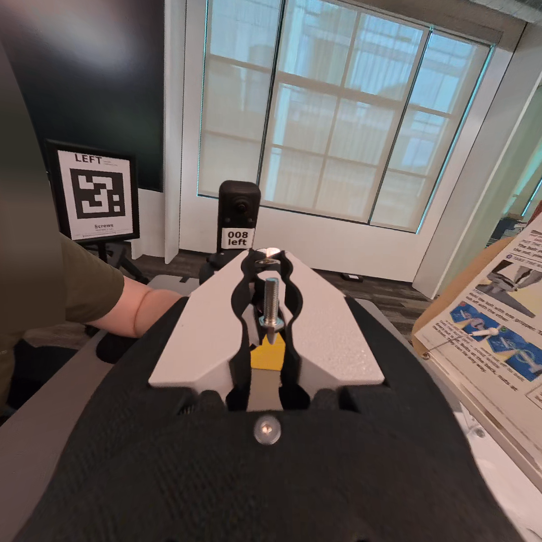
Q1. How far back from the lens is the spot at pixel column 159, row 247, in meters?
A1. 2.69 metres

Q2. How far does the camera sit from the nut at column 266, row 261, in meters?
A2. 0.15 metres

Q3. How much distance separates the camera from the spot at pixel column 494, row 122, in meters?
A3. 2.51 metres

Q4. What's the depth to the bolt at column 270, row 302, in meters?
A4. 0.15 metres

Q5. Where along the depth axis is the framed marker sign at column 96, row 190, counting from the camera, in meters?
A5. 0.74 metres

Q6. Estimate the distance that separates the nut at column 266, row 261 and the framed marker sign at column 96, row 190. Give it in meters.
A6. 0.86 metres

